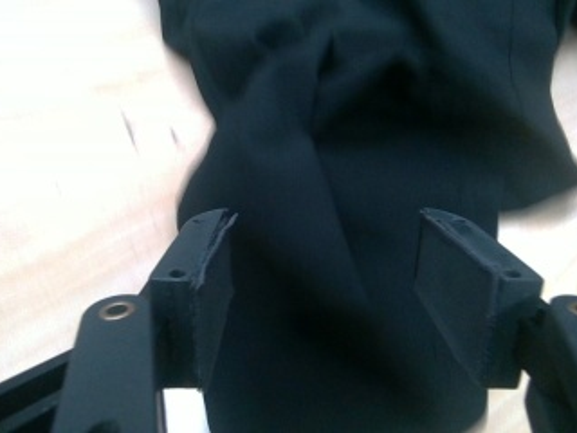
Say the depth of pixel (211,105). Measure in cm. 22.1
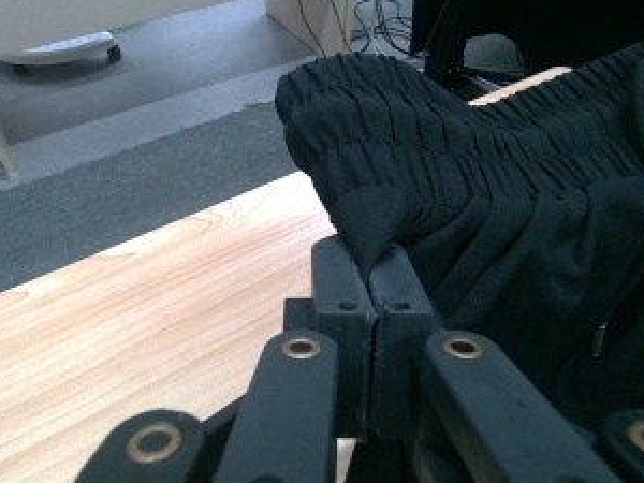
Say the depth of pixel (559,196). Measure in cm. 17.0
